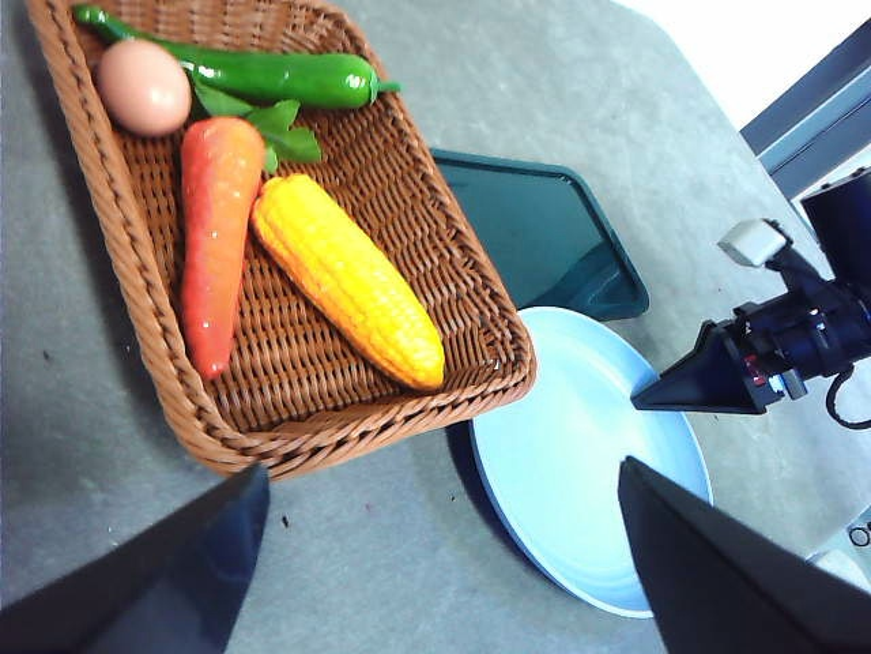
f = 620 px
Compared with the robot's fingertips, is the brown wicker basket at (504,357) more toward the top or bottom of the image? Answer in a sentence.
The brown wicker basket at (504,357) is nearer the top of the image than the robot's fingertips.
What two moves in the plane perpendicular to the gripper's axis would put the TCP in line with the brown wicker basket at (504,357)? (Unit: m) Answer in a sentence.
Go 0.032 meters right and 0.065 meters down.
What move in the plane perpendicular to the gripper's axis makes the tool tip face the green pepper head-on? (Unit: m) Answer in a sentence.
You'd go 0.110 meters left and 0.082 meters up.
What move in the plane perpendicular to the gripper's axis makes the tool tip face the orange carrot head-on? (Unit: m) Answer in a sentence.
You'd go 0.109 meters left and 0.010 meters up.
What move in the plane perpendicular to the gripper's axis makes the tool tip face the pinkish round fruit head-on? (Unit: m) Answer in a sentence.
You'd go 0.151 meters left and 0.076 meters up.
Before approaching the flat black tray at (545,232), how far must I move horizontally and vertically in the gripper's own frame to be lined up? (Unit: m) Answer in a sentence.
The gripper should go 0.084 meters right and 0.038 meters down.
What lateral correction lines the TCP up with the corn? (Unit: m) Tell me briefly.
Best guess: 0.051 meters left.
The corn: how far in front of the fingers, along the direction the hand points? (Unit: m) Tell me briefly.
Estimated 0.195 meters.
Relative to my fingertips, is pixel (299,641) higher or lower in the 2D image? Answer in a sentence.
In the 2D image, pixel (299,641) appears lower than the fingertips.
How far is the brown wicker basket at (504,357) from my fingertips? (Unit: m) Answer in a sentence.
The brown wicker basket is 0.223 meters away.
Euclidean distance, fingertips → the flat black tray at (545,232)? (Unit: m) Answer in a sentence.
That's about 0.432 meters.
